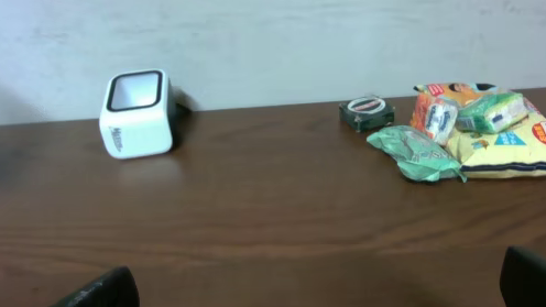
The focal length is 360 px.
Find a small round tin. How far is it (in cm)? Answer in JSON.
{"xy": [366, 111], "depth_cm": 49.3}
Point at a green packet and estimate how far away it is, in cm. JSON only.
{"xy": [416, 153], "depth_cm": 39.8}
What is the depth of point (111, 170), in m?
0.468
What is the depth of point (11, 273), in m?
0.324
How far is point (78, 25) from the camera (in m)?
0.530
